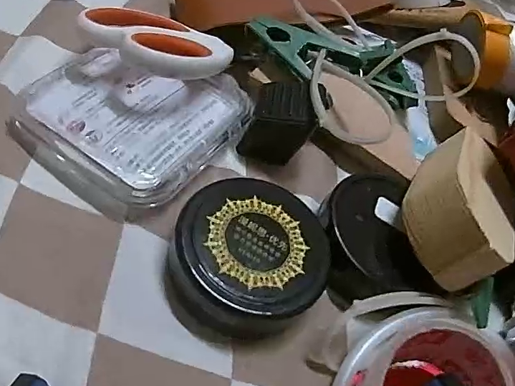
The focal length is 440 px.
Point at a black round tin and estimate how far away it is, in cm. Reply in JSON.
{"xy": [246, 248], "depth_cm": 12.7}
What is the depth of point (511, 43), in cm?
16.5
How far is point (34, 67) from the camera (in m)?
0.16
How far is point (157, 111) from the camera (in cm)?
15.7
